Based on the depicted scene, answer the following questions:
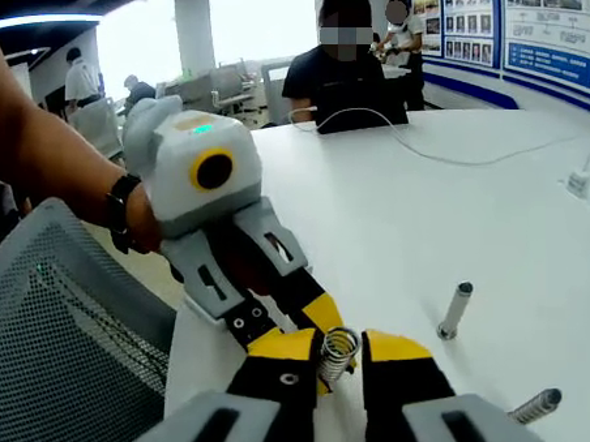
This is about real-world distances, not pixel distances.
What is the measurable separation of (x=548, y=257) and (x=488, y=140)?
388 millimetres

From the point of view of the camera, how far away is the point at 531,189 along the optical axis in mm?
310

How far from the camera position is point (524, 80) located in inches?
63.97

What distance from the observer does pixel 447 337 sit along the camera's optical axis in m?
0.178

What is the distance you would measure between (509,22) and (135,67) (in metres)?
5.381

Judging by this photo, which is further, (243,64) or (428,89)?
(243,64)

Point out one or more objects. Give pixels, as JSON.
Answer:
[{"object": "mesh chair", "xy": [64, 337]}]

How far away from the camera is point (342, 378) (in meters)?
0.174

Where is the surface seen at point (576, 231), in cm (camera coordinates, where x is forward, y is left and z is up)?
(21.7, -36.2, -2.3)

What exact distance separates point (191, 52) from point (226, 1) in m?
1.034

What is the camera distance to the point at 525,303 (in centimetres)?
17.7

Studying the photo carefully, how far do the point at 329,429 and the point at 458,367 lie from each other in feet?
0.340

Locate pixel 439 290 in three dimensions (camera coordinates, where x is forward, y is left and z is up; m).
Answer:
(0.219, -0.128, -0.065)

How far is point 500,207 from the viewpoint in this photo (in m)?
0.292

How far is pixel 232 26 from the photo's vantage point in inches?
141.53

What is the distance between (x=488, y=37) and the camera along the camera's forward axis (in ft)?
6.081

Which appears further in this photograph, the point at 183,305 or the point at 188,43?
the point at 188,43

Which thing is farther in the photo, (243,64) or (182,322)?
(243,64)
